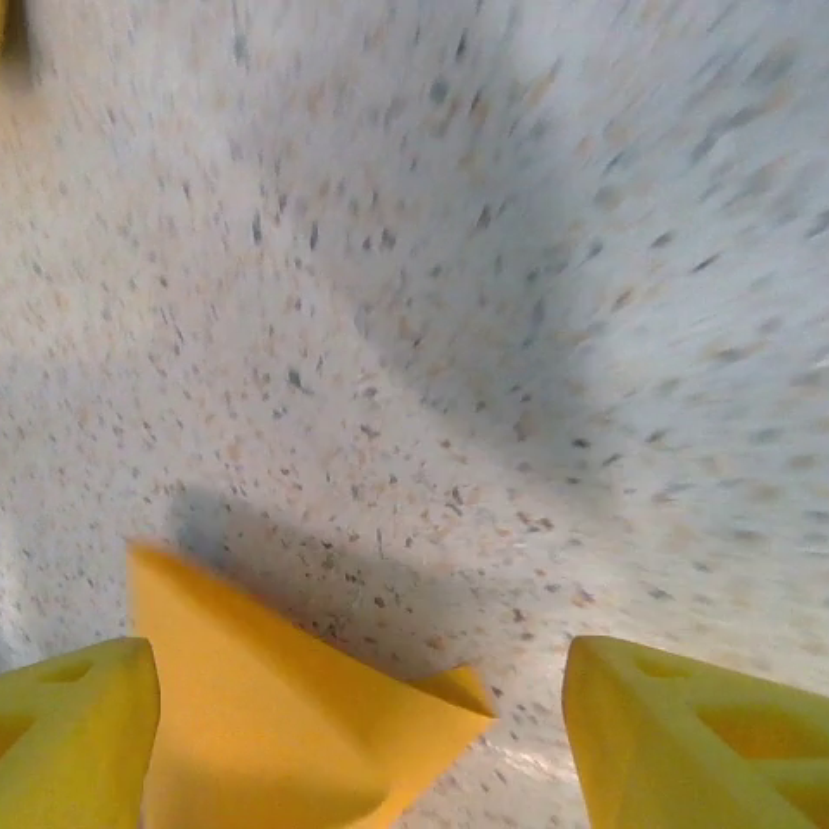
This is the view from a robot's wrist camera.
Q1. How far does the paper @ (x=278, y=708) sit from the gripper fingertips, in cm? Number only.
A1. 5

